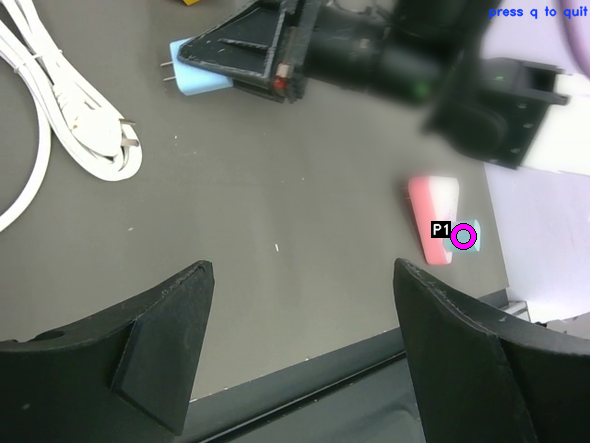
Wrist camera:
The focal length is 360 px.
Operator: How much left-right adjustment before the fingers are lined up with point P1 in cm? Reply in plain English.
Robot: To line the gripper up with point P1, it needs to move 22.4 centimetres right.
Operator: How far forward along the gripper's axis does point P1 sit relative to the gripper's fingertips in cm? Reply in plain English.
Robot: Moving straight along its axis, the tool tip reaches the level of point P1 after 22.6 centimetres.
